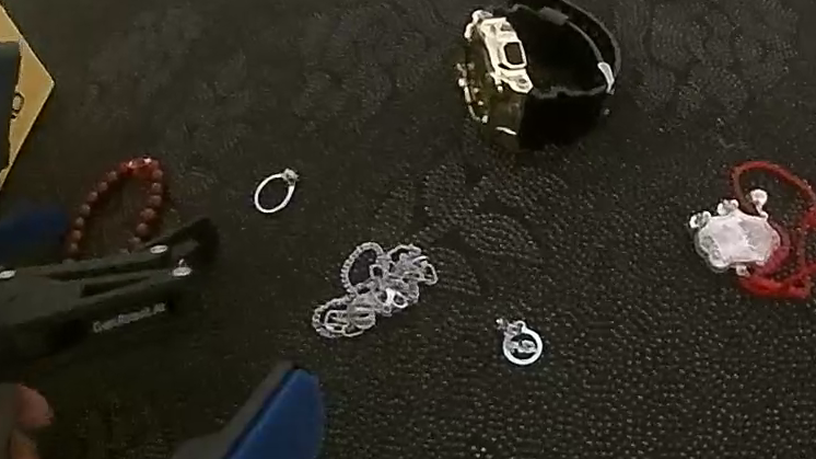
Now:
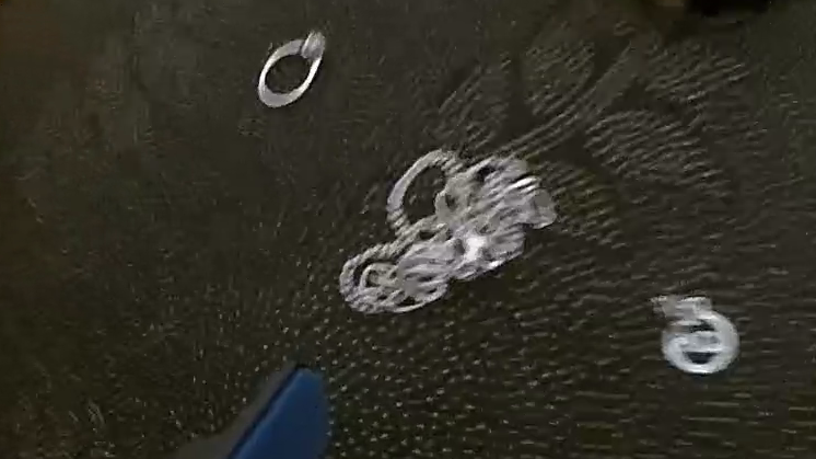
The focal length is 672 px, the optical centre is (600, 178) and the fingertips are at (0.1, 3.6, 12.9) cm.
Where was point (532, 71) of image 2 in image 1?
[429, 190]
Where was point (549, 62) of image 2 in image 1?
[439, 184]
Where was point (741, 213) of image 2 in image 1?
[551, 272]
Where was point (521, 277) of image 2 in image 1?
[419, 314]
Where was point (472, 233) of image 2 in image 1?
[390, 288]
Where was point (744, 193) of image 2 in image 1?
[554, 260]
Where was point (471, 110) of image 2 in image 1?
[392, 215]
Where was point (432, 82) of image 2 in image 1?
[369, 198]
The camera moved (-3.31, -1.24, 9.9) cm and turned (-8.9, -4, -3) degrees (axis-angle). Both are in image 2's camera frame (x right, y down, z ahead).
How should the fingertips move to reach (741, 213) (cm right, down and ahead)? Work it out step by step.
Match in image 1: (551, 272)
Lens distortion: small
Corrected for the turn = (551, 272) rotated by (8.9, 4, 3) degrees = (596, 165)
Parallax in x = 596 - 741 = -145 px
Pixels from centre = 596 - 600 = -4 px
Depth = (focal length · move right - pixels from centre · move ahead) / parallax = (672 · (-3.31) - (-4) · 9.9) / (-145) = (-2224.32 - (-39.6)) / (-145) = -2184.72 / (-145) = 15.1 cm
Right of the camera = (x - centre x) · depth / focal length = (741 - 600) · 15.1 / 672 = 3.2 cm
Down from the camera = (y - centre y) · depth / focal length = (213 - 178) · 15.1 / 672 = 0.8 cm
Offset = (right, down, depth) - fingertips = (3.2, 0.8, 15.1) - (0.1, 3.6, 12.9) = (3.1, -2.8, 2.2) cm
Would the fingertips close on that exact spot? no
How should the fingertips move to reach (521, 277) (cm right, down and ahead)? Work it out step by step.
Match in image 1: (419, 314)
Lens distortion: too large to triangulate
Depth ≈ 14.6 cm
Right of the camera = (x - centre x) · depth / focal length = (521 - 600) · 14.6 / 672 = -1.7 cm
Down from the camera = (y - centre y) · depth / focal length = (277 - 178) · 14.6 / 672 = 2.2 cm
Offset = (right, down, depth) - fingertips = (-1.7, 2.2, 14.6) - (0.1, 3.6, 12.9) = (-1.8, -1.4, 1.7) cm
Would the fingertips close on that exact spot? no
